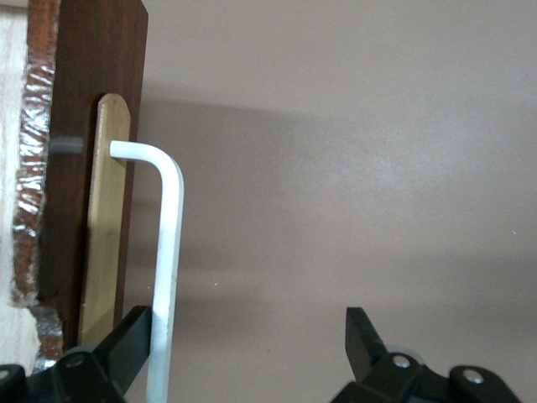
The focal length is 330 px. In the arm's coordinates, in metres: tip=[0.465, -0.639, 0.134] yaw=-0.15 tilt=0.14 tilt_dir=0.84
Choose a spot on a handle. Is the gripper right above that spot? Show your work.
Handle: at (169, 253)
Going straight down, the gripper lands at: (248, 274)
Gap right in the image ≈ -0.035 m
Gap up in the image ≈ 0.041 m
Image right, in the arm's axes = (cos(yaw), sin(yaw)) = (cos(-0.15), sin(-0.15)) = (0.989, -0.149)
Image up, in the arm's axes = (-sin(yaw), cos(yaw)) = (0.149, 0.989)
Move = gap right * image right + gap up * image up = -0.035 * (0.989, -0.149) + 0.041 * (0.149, 0.989) = (-0.029, 0.046) m
New position = tip + move = (0.465, -0.639) + (-0.029, 0.046) = (0.436, -0.593) m
Distance to move = sqrt((-0.029)^2 + 0.046^2) = 0.054 m
Lined up (within 0.02 m)? 0.054 >= 0.02, so no
